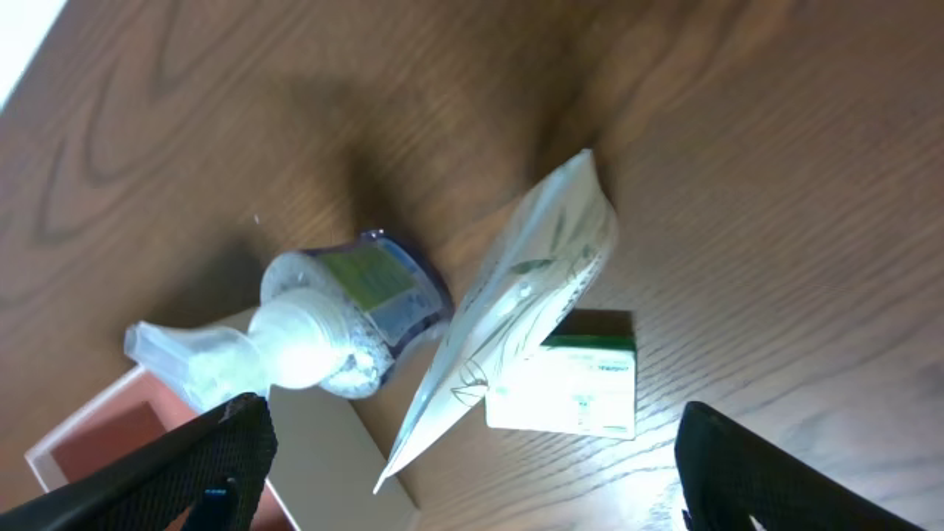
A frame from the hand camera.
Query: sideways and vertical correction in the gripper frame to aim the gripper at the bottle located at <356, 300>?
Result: Left: 5.4 cm, then down: 3.9 cm
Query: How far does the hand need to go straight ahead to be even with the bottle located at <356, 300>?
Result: About 12.7 cm
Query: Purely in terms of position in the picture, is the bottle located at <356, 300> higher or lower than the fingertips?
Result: Higher
